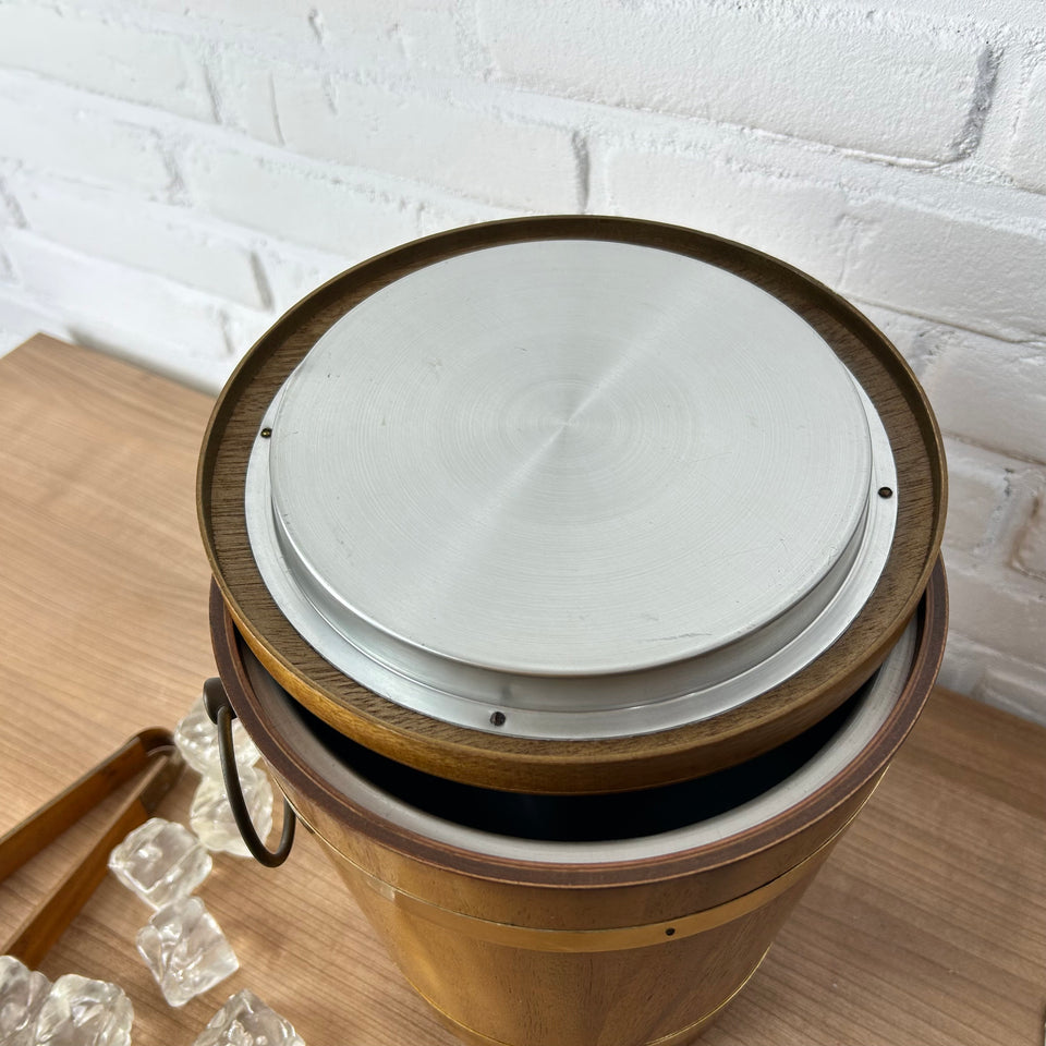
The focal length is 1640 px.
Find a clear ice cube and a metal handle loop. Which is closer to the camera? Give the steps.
Clear ice cube: pixel (185, 950), depth ~ 56.6 cm
Metal handle loop: pixel (232, 781), depth ~ 47.6 cm
Comparison: 47.6 < 56.6
Closer: metal handle loop
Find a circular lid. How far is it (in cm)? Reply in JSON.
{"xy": [567, 502], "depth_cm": 42.9}
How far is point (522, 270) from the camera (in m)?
0.491
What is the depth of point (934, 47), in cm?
51.0
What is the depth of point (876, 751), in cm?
42.4
